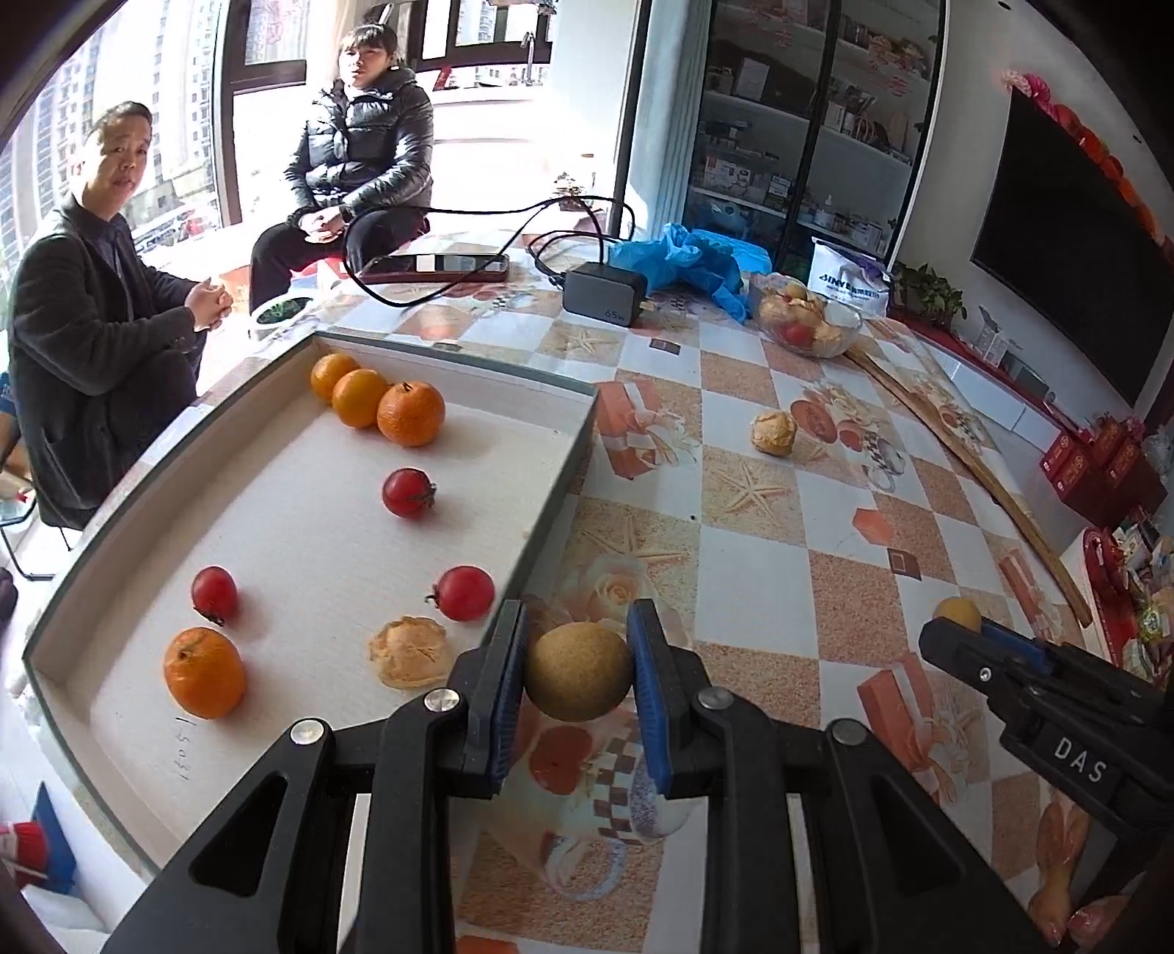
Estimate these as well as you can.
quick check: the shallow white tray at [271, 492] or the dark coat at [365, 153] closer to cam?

shallow white tray

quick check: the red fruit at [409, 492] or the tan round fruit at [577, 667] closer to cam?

tan round fruit

